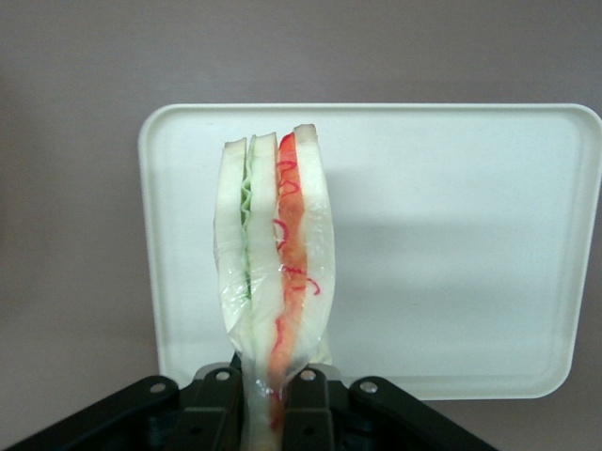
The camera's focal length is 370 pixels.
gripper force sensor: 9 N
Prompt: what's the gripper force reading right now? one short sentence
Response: The gripper force sensor reads 9 N.

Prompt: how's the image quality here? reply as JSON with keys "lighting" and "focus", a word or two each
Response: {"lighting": "dim", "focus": "slightly soft"}

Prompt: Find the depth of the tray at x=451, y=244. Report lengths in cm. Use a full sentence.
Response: The tray at x=451, y=244 is at a depth of 32.1 cm.

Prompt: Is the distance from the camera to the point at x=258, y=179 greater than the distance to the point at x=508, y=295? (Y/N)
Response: N

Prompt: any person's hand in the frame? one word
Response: No

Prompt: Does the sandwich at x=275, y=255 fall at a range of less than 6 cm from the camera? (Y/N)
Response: N

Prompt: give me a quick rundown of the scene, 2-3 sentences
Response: A black gripper at the bottom edge is holding a sandwich in clear wrap, with white bread, a green layer and an orange-red filling. Behind it is an otherwise empty white tray with rounded corners, on a plain grey-brown surface.

